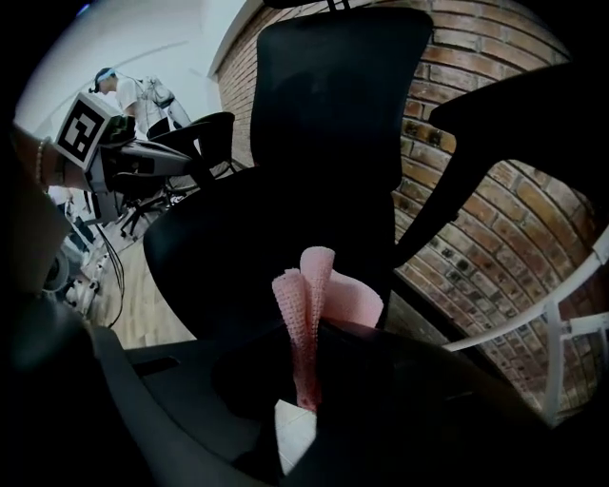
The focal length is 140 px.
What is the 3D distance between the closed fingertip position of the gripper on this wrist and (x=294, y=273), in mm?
35

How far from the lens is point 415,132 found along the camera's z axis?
0.986ft

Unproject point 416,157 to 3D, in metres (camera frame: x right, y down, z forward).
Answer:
(0.328, -0.262, 0.339)

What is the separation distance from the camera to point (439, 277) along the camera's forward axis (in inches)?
16.93

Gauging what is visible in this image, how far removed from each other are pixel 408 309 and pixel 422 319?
80 millimetres

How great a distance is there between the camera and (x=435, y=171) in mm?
314

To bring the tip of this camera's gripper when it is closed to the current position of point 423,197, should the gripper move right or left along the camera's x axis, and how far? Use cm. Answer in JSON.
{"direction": "right", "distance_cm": 37.9}

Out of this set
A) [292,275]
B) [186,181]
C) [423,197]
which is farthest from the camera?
[186,181]

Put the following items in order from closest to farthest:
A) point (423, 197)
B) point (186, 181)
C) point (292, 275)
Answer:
point (292, 275)
point (423, 197)
point (186, 181)

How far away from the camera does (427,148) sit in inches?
11.75

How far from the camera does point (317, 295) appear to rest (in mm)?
94

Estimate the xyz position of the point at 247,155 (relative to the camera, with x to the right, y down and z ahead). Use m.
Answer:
(-0.741, -1.068, 1.511)

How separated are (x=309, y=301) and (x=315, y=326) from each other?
0.054 feet

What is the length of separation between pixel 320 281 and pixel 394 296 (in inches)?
27.65

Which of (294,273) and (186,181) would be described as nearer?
(294,273)

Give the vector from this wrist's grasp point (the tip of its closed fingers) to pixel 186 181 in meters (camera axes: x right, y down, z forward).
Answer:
(-0.726, -0.427, 0.564)

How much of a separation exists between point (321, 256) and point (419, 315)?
73.6 centimetres

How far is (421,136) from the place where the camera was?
29.4 cm

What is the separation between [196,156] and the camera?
0.315m

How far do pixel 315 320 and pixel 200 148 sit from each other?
33.29 inches

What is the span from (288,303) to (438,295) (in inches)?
26.65

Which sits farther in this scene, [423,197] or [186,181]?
[186,181]

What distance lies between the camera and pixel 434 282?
0.452 m

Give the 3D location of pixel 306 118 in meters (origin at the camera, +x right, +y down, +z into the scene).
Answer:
(-0.005, -0.348, 0.325)

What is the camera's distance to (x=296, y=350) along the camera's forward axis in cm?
8.5
